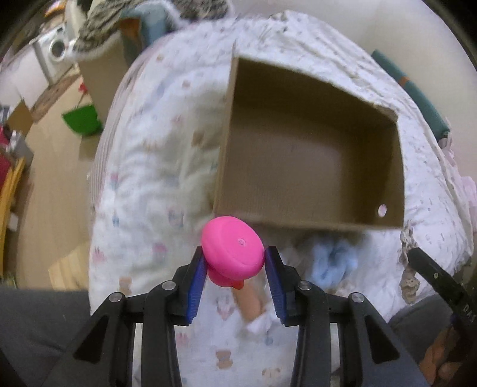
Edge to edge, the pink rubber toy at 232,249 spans 3.9 cm.
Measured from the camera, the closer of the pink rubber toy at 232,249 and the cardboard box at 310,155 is the pink rubber toy.
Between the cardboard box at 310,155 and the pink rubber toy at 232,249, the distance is 23.9 cm.
